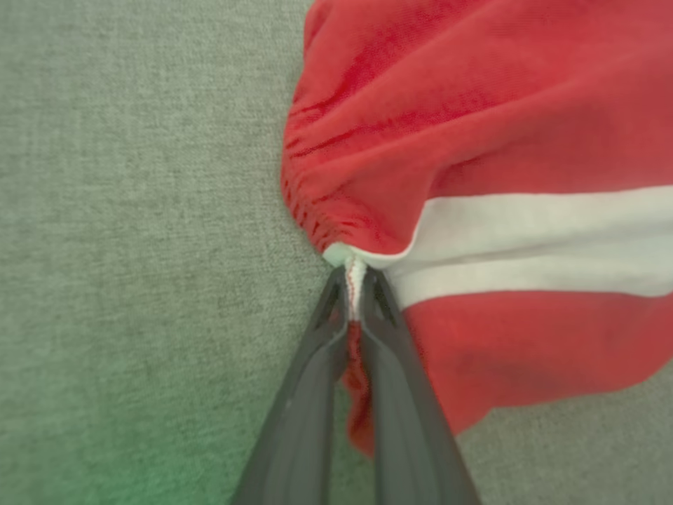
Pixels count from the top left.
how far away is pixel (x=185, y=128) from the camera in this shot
106 millimeters
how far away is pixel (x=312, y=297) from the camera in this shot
97 millimeters
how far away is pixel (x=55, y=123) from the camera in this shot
97 millimeters
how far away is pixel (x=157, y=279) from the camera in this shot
89 millimeters
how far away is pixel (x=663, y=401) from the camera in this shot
117 millimeters
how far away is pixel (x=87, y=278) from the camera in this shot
86 millimeters
